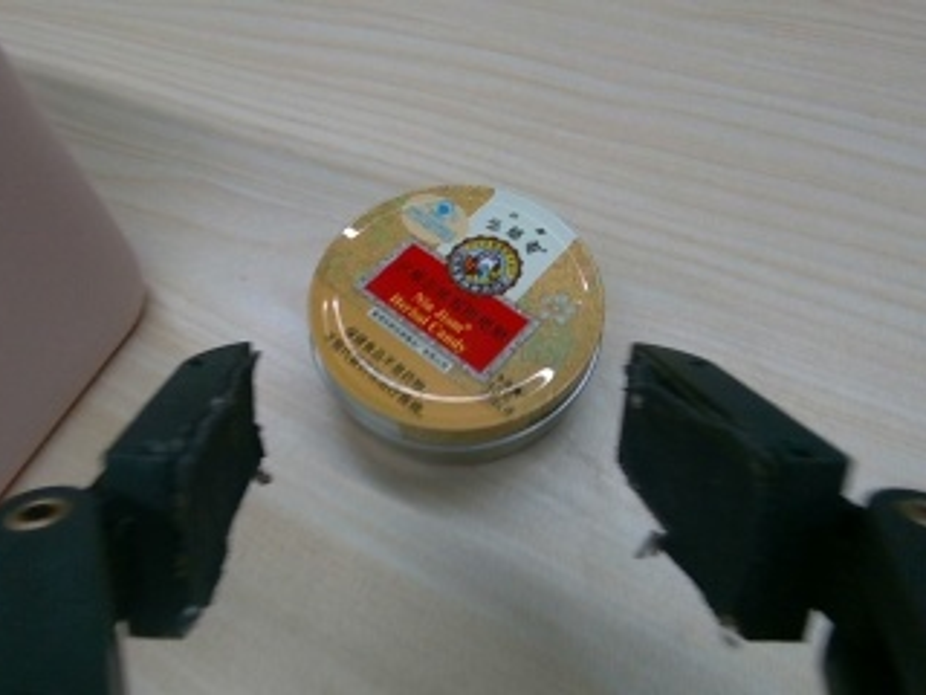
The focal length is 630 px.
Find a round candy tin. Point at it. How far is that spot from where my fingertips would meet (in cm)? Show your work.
Where the fingertips would meet: at (433, 383), depth: about 11.2 cm
Round candy tin: at (455, 296), depth: about 14.8 cm
Forward = object depth - fingertip depth = 14.8 - 11.2 = 3.6 cm
Right of the fingertips: about 0.8 cm
Down from the fingertips: about -1.8 cm
Straight-line distance = sqrt(forward^2 + right^2 + down^2) = sqrt(3.6^2 + 0.8^2 + (-1.8)^2) = 4.1 cm
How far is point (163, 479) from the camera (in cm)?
6.8
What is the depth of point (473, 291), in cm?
14.9
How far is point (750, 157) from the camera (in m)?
0.191
